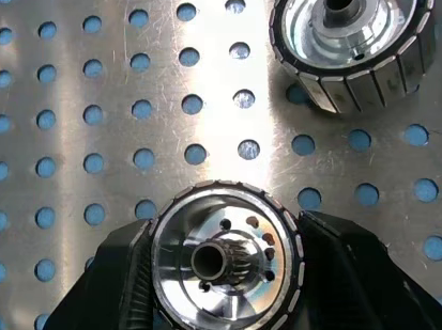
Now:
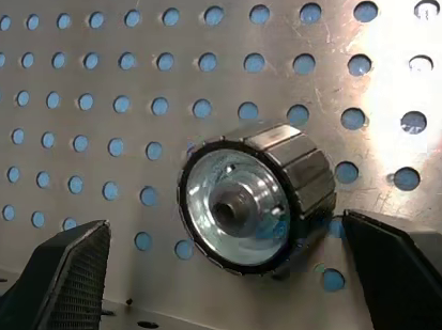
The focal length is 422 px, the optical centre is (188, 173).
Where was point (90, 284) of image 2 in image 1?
on the gripper
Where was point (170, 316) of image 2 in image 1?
out of view
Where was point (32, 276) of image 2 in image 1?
on the gripper
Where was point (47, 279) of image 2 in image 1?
on the gripper
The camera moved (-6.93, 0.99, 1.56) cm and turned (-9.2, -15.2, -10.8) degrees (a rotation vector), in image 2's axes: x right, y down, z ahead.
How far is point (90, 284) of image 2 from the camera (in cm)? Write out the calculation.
In image 1: it moves with the camera, so can't triangulate
Estimated depth ≈ 8.9 cm
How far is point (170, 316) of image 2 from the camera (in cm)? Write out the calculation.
In image 1: out of view, so can't triangulate
Estimated depth ≈ 13.6 cm
